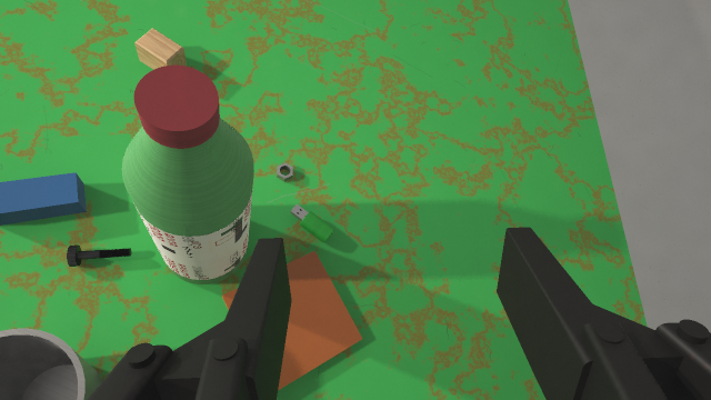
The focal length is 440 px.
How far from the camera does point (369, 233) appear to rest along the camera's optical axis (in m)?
0.37

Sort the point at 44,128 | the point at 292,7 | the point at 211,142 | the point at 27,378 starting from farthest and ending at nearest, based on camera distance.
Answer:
1. the point at 292,7
2. the point at 44,128
3. the point at 27,378
4. the point at 211,142

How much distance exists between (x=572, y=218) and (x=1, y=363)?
450 mm

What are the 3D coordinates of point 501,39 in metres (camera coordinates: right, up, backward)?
(0.167, 0.184, -0.504)

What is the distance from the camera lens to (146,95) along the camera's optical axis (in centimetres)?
16.4

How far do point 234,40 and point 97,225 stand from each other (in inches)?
8.09

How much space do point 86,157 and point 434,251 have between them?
11.30 inches

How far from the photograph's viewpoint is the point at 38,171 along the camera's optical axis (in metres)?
0.32

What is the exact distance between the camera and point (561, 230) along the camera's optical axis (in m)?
0.42

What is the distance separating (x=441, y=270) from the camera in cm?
37.2

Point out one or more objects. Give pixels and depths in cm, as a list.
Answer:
- block (41, 198): 29.9 cm
- plug (312, 223): 34.8 cm
- bottle (190, 176): 18.8 cm
- bolt (79, 255): 29.9 cm
- tile (311, 319): 32.3 cm
- nut (286, 168): 37.1 cm

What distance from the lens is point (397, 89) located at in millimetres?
437

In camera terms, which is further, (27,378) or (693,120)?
(693,120)

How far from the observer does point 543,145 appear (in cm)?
45.6

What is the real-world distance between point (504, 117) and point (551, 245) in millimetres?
139

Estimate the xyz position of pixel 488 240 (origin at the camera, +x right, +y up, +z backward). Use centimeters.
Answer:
(11.9, -3.6, -39.5)

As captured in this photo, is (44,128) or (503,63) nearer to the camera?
(44,128)

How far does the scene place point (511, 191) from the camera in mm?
423
